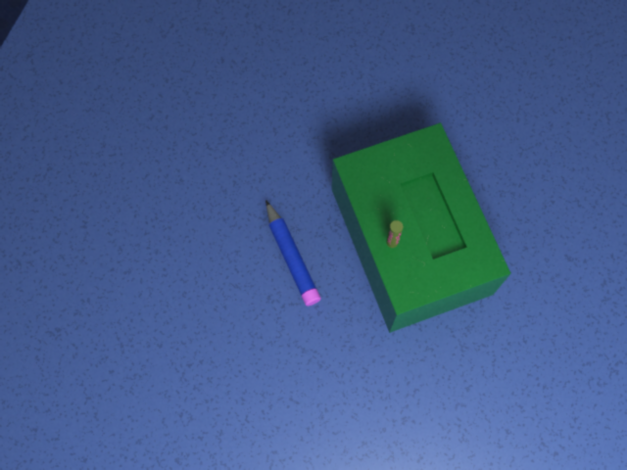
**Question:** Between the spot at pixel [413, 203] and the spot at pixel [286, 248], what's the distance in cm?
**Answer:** 11.9

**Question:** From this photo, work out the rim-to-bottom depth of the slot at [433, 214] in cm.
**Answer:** 0.7

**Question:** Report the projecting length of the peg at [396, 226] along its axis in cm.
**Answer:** 3.8

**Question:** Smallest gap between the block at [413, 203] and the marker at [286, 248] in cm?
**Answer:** 4.5

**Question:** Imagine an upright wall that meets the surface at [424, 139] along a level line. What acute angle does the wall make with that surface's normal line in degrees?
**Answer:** 0

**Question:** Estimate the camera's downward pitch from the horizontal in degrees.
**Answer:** 71

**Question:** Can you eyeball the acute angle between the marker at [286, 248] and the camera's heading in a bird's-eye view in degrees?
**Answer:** 23

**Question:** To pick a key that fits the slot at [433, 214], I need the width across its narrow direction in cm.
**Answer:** 3.0

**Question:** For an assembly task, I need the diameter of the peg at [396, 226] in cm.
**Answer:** 1.0

